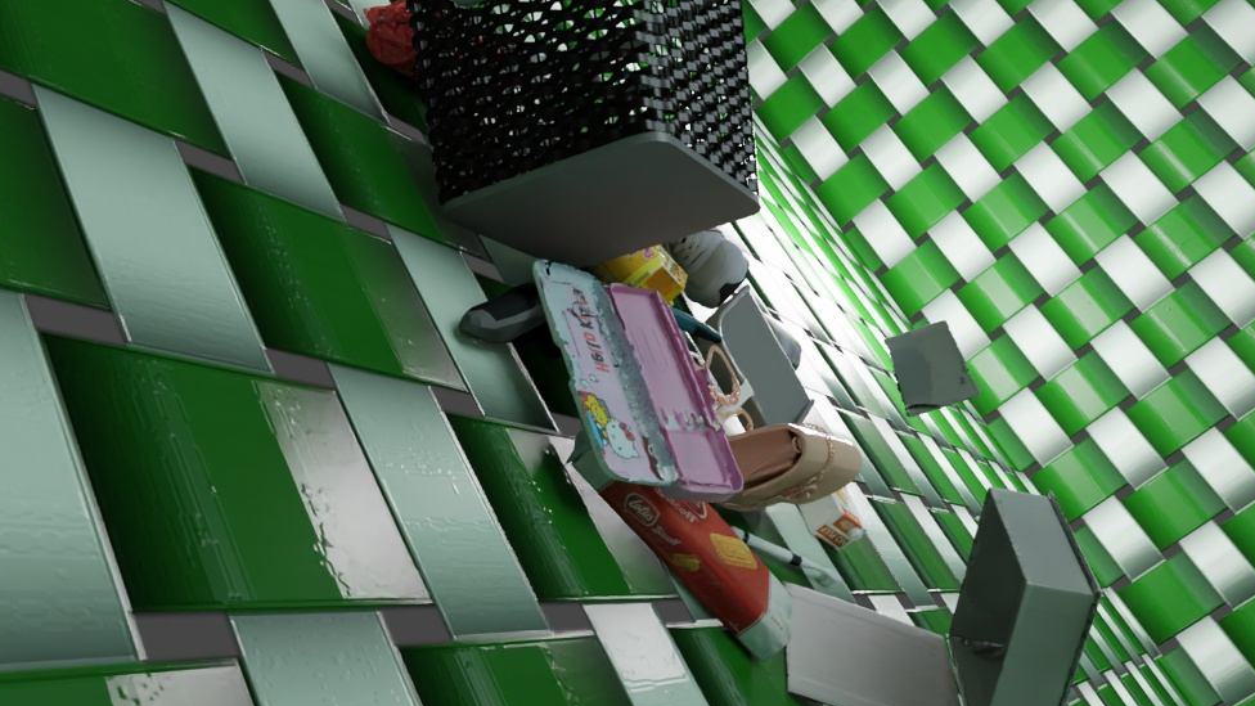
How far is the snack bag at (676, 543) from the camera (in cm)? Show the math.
Edges: (580, 432), (788, 640)
True span across the view ≈ 22.8 cm
Span in pixels = √((788 - 580)² + (640 - 432)²) = 294 px
Focal length ≈ 1180 px
Distance from the camera = focal length × true span / span in pixels = 1180 × 22.8 / 294 = 91.5 cm
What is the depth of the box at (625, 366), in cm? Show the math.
Edges: (536, 261), (738, 492)
True span across the view ≈ 23.7 cm
Span in pixels = √((738 - 536)² + (492 - 261)²) = 307 px
Distance from the camera = focal length × true span / span in pixels = 1180 × 23.7 / 307 = 91.1 cm
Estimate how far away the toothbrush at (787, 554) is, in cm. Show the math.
Edges: (736, 534), (844, 582)
True span across the view ≈ 11.0 cm
Span in pixels = √((844 - 736)² + (582 - 534)²) = 118 px
Distance from the camera = focal length × true span / span in pixels = 1180 × 11.0 / 118 = 110.0 cm
